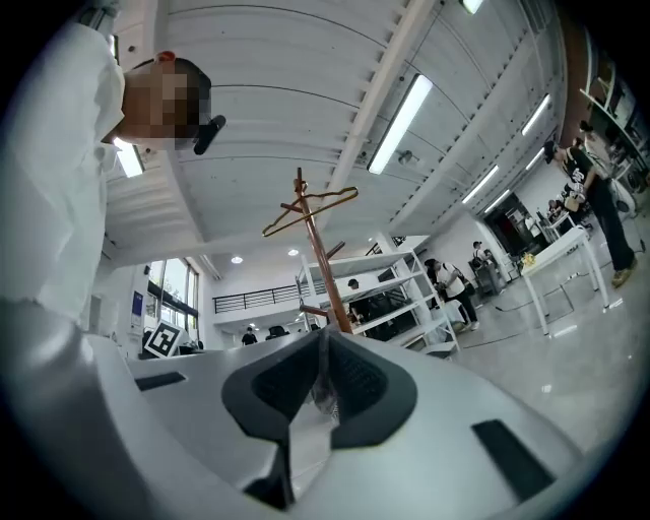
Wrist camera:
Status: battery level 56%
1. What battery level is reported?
The reported battery level is 56%.
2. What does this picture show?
A gripper's wide-angle camera view shows a wooden coat stand with a hanger on it, with a person in white close by on the left and other people in the background.
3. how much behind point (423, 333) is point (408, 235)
250 cm
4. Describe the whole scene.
A wooden coat stand holding a hanger rises just beyond the gripper's dark-tipped jaws, with a white shelving unit behind it. A person in a white top is close by on the left, and several other people and a white table are on the right. Long lights hang from the white ceiling, and there are windows on the left.
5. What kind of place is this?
It is a large indoor workspace with a shiny pale floor and a high white ceiling.
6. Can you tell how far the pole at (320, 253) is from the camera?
48 cm
